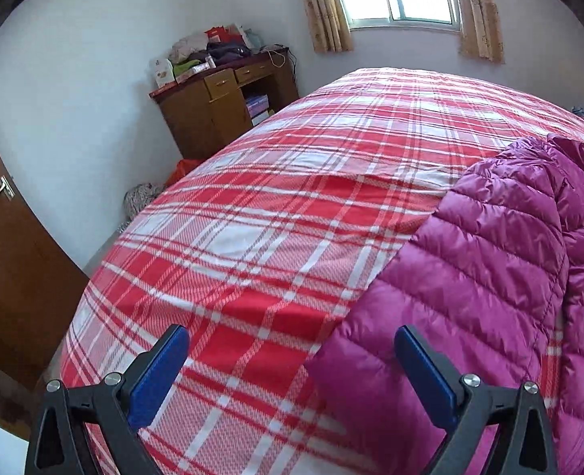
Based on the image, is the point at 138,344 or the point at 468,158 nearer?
the point at 138,344

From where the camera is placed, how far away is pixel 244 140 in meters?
0.469

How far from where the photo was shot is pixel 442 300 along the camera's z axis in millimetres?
131

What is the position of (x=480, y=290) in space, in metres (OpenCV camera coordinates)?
(0.130, 0.033, 0.132)

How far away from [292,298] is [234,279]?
5.4cm

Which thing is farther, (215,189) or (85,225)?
(85,225)

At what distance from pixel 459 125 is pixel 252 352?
495 millimetres

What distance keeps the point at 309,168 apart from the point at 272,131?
197mm

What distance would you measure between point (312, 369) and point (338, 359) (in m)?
0.015

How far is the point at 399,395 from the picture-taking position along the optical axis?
0.302ft

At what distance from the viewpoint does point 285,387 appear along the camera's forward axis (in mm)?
129

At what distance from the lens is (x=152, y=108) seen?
4.922 feet

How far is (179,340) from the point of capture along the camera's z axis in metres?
0.099

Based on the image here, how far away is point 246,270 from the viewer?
8.03 inches

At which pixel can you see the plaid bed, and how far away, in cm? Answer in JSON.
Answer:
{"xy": [248, 239], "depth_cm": 23.3}

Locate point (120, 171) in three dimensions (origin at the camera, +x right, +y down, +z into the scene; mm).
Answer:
(-1227, -500, 1432)

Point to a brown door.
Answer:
(11, 235)

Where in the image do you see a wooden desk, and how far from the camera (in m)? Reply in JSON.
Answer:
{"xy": [224, 106], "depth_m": 1.442}

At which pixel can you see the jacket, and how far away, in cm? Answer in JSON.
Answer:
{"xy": [469, 279], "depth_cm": 14.0}

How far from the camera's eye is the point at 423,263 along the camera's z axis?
155 millimetres

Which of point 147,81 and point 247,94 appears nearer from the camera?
point 147,81
